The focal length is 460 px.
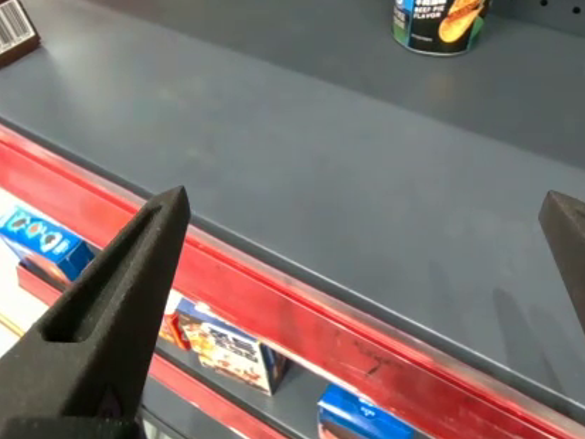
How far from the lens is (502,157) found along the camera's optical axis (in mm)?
264

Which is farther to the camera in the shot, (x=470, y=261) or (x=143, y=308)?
(x=470, y=261)

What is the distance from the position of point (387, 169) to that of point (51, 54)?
0.268 m

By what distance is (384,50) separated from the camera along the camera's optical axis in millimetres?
335

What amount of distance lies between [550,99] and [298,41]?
7.26 inches

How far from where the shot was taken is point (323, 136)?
11.16 inches

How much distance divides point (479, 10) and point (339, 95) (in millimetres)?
130

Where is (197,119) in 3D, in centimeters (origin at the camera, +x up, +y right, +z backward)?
(6.3, -5.9, -30.0)

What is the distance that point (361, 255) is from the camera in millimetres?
230

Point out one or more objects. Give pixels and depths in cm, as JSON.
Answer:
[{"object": "grey shelf", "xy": [351, 162], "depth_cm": 26.9}]

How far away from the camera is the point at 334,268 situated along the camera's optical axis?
22.6 centimetres

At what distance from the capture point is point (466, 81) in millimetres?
308

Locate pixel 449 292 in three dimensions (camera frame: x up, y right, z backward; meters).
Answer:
(-0.035, 0.076, -0.215)

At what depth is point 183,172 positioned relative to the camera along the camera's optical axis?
0.275 m

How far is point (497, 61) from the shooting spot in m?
0.320

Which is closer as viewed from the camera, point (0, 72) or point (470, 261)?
point (470, 261)

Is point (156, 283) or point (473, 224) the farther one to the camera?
point (473, 224)

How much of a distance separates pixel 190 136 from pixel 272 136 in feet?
0.167
